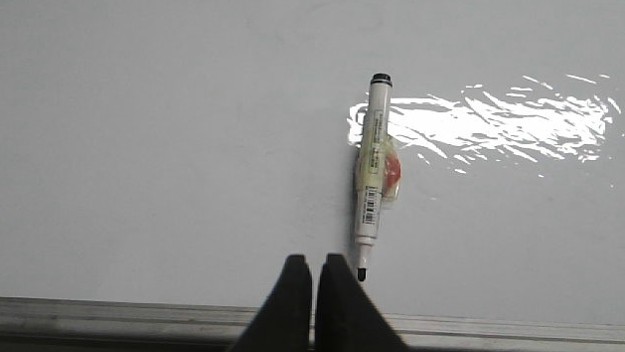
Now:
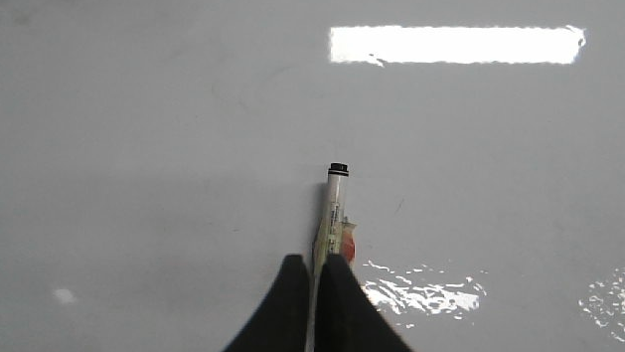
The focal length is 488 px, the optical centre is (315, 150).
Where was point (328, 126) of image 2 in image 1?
[367, 56]
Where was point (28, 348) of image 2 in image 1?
[29, 272]
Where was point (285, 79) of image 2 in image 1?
[321, 13]
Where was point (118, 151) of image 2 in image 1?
[148, 77]
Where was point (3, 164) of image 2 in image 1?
[29, 88]
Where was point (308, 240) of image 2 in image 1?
[349, 163]
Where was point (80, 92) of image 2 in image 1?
[115, 25]
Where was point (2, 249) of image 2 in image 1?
[16, 168]
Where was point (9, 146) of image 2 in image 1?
[37, 72]
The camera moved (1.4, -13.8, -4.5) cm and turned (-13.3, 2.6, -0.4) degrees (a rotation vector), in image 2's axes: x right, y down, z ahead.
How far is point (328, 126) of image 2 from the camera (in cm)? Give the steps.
Match in image 1: (367, 56)
Lens distortion: small
With the camera's turn undone = (367, 56) rotated by (13.3, -2.6, 0.4) degrees = (349, -68)
Shift in y = -68 - 126 = -194 px
Pixels from centre = -68 - 150 = -218 px
Depth = (focal length · move down - pixels from centre · move ahead) / shift = (488 · (-13.8) - (-218) · (-4.5)) / (-194) = (-6734.4 - 981) / (-194) = -7715.4 / (-194) = 39.8 cm
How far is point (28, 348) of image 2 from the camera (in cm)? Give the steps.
Match in image 1: (29, 272)
Lens distortion: small
With the camera's turn undone = (29, 272) rotated by (13.3, -2.6, 0.4) degrees = (7, 156)
Shift in y = 156 - 348 = -192 px
Pixels from centre = 156 - 150 = 6 px
Depth = (focal length · move down - pixels from centre · move ahead) / shift = (488 · (-13.8) - 6 · (-4.5)) / (-192) = (-6734.4 - (-27)) / (-192) = -6707.4 / (-192) = 34.9 cm
